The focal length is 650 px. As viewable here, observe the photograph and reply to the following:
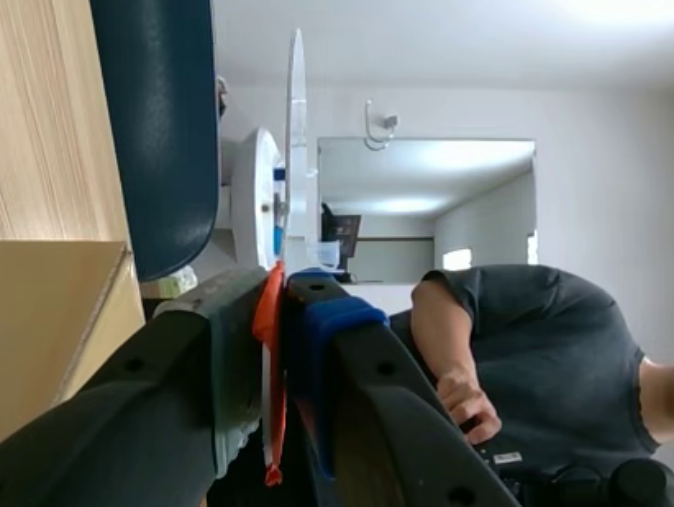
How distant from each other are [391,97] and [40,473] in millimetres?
2812

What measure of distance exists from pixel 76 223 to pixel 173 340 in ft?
1.264

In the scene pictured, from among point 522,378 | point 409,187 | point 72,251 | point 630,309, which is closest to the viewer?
point 72,251

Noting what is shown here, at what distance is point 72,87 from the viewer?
43.6 centimetres

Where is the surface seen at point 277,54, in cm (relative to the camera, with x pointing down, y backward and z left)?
(-76.1, -249.4, 22.6)

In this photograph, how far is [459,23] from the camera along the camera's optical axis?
221.9 cm

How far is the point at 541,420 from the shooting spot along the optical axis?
1.050 meters

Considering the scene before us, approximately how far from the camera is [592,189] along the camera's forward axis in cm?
272.7

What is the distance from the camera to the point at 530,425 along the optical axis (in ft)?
3.446

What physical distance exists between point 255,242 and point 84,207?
1968 mm

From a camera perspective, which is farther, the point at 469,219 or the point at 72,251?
the point at 469,219

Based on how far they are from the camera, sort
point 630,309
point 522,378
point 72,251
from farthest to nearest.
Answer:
point 630,309 → point 522,378 → point 72,251

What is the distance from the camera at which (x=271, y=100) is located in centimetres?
278.6

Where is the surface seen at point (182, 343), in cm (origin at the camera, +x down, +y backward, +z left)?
(1.3, -9.4, 2.3)

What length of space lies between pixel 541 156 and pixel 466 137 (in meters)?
0.333

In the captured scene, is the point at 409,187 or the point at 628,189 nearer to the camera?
the point at 628,189

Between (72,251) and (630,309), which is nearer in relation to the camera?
(72,251)

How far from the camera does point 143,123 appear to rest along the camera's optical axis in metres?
0.553

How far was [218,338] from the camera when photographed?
103 mm

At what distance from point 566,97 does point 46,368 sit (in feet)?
9.461

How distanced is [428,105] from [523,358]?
6.223 feet

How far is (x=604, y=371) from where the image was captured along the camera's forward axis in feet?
3.468

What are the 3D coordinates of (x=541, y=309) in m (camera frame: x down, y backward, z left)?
(0.093, -1.066, -0.342)
